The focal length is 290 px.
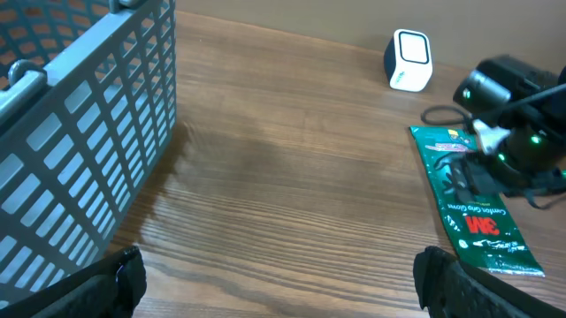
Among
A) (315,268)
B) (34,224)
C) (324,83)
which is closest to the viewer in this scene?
(34,224)

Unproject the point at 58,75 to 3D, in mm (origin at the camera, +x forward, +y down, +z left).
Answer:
(190, -56, 151)

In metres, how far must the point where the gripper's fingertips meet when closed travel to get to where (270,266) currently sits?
0.32

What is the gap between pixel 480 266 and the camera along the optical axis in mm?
435

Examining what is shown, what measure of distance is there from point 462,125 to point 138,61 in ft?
2.12

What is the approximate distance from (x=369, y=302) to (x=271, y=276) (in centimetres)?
13.7

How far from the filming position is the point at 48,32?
1.302ft

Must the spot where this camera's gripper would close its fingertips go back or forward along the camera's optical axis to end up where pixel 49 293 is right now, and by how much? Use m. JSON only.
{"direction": "back", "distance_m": 0.033}

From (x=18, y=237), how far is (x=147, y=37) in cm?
20.2

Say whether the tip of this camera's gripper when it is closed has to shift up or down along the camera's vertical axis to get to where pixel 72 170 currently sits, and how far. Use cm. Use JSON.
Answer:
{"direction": "up", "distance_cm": 2.5}

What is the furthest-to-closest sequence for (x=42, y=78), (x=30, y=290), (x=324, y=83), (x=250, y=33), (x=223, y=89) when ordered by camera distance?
1. (x=250, y=33)
2. (x=324, y=83)
3. (x=223, y=89)
4. (x=30, y=290)
5. (x=42, y=78)

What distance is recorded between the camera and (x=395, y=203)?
0.49 m

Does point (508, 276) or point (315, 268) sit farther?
point (508, 276)

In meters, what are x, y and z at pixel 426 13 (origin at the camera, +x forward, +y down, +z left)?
(0.675, -0.348, -0.340)

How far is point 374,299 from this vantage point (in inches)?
15.32

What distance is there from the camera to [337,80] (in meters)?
0.65

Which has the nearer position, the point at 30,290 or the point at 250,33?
the point at 30,290

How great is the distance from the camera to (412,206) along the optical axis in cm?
48.9

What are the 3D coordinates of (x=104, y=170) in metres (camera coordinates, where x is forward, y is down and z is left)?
(0.289, 0.010, 0.182)

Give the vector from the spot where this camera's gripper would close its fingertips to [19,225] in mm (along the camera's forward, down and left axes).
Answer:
(103, 12, 184)

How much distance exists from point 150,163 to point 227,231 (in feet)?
0.49

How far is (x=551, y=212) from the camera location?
1.749 feet

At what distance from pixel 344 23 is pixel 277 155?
0.42 meters

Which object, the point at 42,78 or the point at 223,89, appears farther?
the point at 223,89

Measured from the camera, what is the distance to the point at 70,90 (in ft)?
0.66

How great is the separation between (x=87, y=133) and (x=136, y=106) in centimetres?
9.9

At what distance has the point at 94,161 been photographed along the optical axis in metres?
0.27
